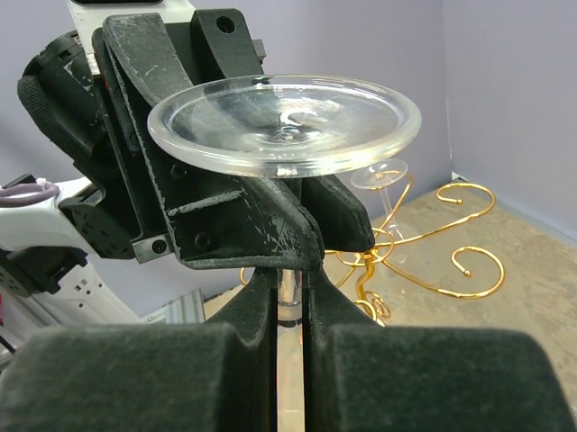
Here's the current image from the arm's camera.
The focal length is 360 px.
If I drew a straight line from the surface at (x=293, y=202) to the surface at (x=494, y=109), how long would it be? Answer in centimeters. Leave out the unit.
79.7
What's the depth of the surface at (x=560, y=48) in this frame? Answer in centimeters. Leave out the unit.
55.6
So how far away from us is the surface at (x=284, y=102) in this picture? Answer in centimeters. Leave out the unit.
11.0
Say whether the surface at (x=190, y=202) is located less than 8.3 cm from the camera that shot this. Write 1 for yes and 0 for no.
0
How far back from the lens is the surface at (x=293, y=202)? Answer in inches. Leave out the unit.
3.8
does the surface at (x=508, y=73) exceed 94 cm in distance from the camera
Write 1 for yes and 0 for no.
0
